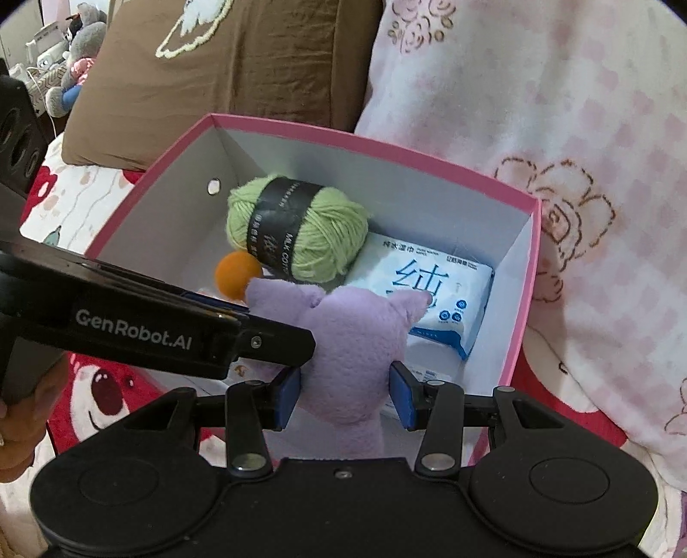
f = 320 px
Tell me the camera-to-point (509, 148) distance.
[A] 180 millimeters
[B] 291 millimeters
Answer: [A]
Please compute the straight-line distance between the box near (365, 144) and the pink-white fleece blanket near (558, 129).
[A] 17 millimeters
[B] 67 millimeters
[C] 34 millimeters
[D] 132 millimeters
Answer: [D]
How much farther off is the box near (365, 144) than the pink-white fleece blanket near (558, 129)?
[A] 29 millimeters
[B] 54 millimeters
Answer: [B]
